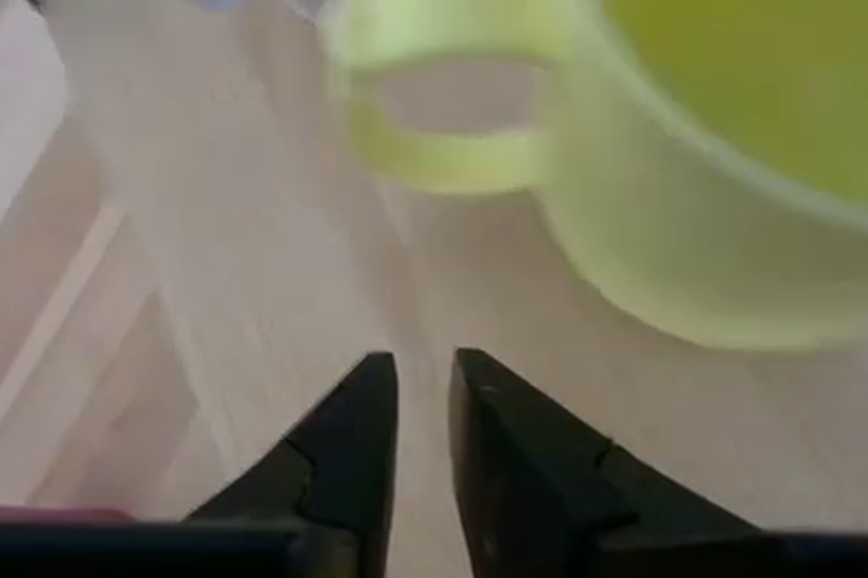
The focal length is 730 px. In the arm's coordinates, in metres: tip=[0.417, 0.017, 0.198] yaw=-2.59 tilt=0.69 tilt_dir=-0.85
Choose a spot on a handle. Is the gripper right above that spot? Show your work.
Handle: pixel (456, 14)
Where the gripper would land: (438, 425)
Offset right in the picture ≈ 0.008 m
Offset up in the picture ≈ 0.046 m
Picture right, in the arm's axes = (cos(yaw), sin(yaw)) = (cos(-2.59), sin(-2.59)) = (-0.852, -0.524)
Picture up, in the arm's axes = (-sin(yaw), cos(yaw)) = (0.524, -0.852)
Move = offset right × picture right + offset up × picture up = 0.008 × (-0.852, -0.524) + 0.046 × (0.524, -0.852) = (0.017, -0.043) m
Goal = tip + move = (0.417, 0.017) + (0.017, -0.043) = (0.434, -0.026) m
Distance to move = √(0.017² + (-0.043)²) = 0.046 m
Lined up (within 0.02 m)? 0.046 ≥ 0.02, so no
